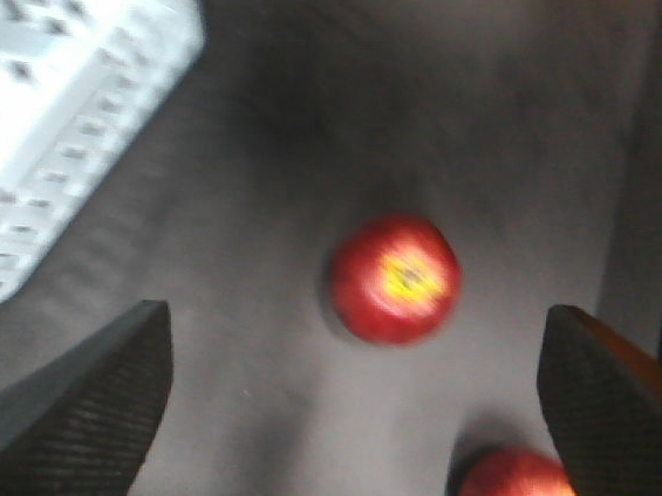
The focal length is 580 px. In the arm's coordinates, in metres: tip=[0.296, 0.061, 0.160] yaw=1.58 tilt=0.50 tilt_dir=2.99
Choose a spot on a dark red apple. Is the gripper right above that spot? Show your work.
Dark red apple: pixel (394, 271)
Spot straight below the gripper: (320, 292)
Error right in the image ≈ 0.036 m
Error up in the image ≈ 0.014 m
Image right, in the arm's axes = (cos(yaw), sin(yaw)) = (cos(1.58), sin(1.58)) = (-0.009, 1.000)
Image up, in the arm's axes = (-sin(yaw), cos(yaw)) = (-1.000, -0.009)
Move = error right × image right + error up × image up = 0.036 × (-0.009, 1.000) + 0.014 × (-1.000, -0.009) = (-0.014, 0.036) m
Goal = tip + move = (0.296, 0.061) + (-0.014, 0.036) = (0.282, 0.097) m
Distance to move = √((-0.014)² + 0.036²) = 0.039 m
Lined up (within 0.02 m)? 0.039 ≥ 0.02, so no
